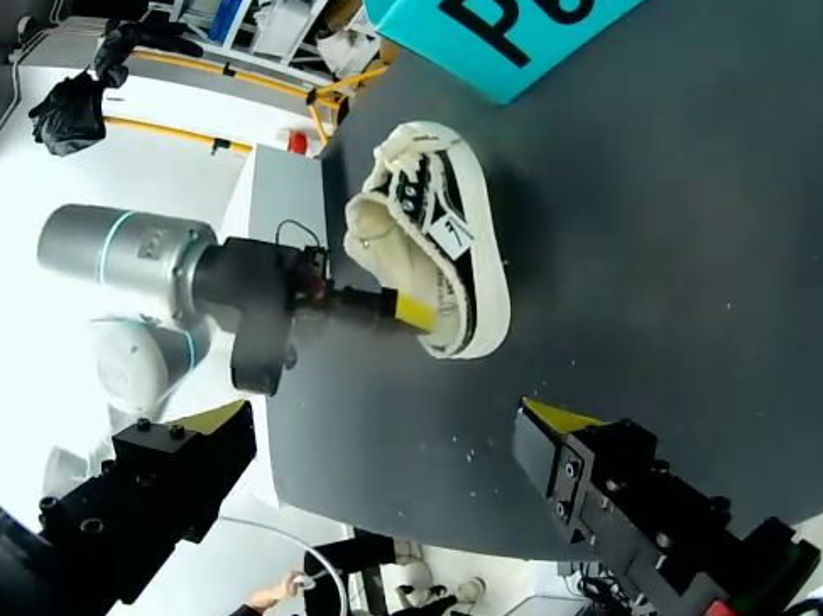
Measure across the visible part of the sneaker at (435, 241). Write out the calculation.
True size ≈ 12.3 cm
Endpoints: (354, 259), (491, 229)
Apparent size = √((491 - 354)² + (259 - 229)²) = 140 px
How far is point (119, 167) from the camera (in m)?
1.490
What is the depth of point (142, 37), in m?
1.302
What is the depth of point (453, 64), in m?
0.263
